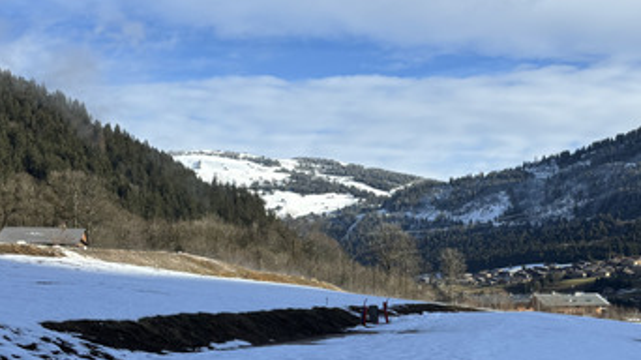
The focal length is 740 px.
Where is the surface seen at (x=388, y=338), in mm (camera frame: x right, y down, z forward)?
(4034, 9266, 42411)

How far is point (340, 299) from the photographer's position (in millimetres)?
72003

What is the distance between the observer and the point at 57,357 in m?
25.0

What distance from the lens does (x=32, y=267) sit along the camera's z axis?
55172 millimetres

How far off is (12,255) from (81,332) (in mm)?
39142

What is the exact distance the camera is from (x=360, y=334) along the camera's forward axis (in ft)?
154

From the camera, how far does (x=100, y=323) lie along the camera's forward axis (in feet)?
103

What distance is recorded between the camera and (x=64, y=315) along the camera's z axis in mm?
31238

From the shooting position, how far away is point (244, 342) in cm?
3786

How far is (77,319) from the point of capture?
3087cm

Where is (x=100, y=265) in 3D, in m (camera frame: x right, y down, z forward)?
(-19.47, 7.78, 67.74)

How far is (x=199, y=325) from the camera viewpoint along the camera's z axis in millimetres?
37315

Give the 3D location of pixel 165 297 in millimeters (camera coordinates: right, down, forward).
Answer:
(-9290, 7212, 45613)
